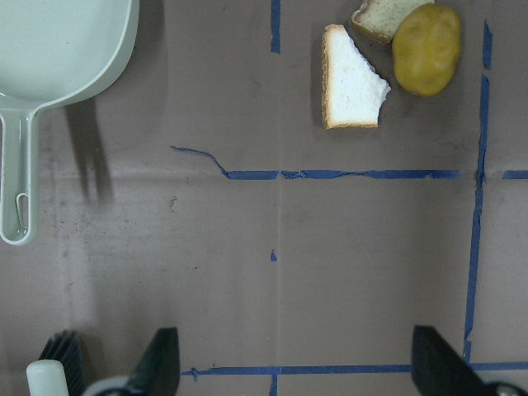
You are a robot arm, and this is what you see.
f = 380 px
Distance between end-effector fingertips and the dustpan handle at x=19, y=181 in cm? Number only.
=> 32.2
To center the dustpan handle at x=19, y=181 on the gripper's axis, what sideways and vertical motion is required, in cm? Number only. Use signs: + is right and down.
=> -24.3, -5.1
